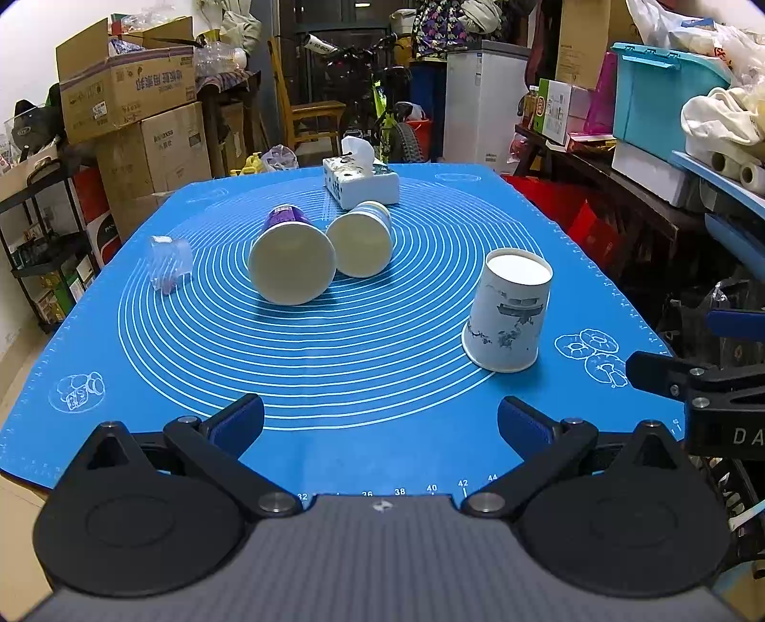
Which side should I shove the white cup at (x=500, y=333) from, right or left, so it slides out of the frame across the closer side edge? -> left
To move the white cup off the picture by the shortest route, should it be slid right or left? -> right
